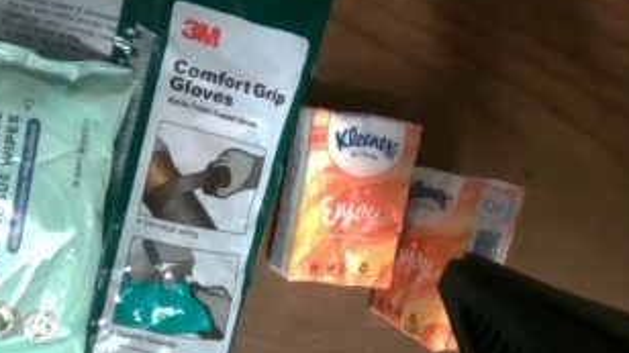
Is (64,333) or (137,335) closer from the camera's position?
(64,333)

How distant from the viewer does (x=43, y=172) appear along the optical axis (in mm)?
221

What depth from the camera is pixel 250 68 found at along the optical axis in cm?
27.0

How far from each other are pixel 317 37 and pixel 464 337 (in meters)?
0.135

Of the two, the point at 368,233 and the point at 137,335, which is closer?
the point at 137,335

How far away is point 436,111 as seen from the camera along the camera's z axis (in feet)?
1.081

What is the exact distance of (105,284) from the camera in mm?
255

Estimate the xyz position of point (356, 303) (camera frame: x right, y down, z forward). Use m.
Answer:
(0.019, 0.062, 0.327)

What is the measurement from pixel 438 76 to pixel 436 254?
8.7 centimetres

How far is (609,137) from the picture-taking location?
37.9 cm

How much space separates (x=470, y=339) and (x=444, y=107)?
13.7cm

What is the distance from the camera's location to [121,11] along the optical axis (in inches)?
9.73

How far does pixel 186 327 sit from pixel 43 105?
0.357ft

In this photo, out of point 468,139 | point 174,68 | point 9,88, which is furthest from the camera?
point 468,139

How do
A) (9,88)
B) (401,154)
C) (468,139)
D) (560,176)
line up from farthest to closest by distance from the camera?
(560,176) > (468,139) > (401,154) > (9,88)

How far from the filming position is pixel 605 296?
15.61 inches

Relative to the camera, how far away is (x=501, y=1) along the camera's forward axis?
33.7cm

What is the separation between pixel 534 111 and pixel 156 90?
19.5 cm

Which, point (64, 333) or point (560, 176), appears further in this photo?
point (560, 176)

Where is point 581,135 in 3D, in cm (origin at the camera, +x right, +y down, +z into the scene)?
(13.4, -2.0, 37.0)

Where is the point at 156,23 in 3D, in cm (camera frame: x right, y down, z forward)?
(-6.1, -5.8, 25.3)

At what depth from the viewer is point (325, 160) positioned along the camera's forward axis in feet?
0.896
